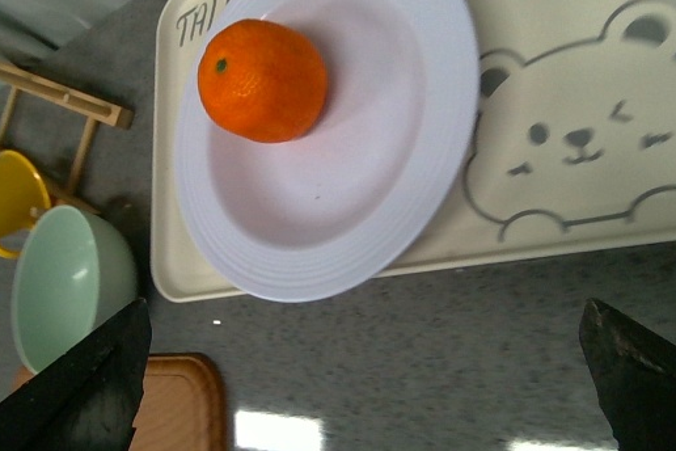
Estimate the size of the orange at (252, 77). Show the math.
Actual size ≈ 7.7 cm
Opposite edges: (203, 57), (322, 105)
Size in the image = √((322 − 203)² + (105 − 57)²) = 128 px
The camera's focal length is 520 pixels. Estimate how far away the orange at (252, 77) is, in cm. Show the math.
Depth = focal length × actual size ÷ size in the image = 520 × 7.7 ÷ 128 = 31.3 cm
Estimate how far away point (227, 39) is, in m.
0.304
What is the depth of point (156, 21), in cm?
49.0
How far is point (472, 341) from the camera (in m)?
0.258
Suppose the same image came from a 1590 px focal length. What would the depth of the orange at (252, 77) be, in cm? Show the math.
Depth = focal length × actual size ÷ size in the image = 1590 × 7.7 ÷ 128 = 95.6 cm
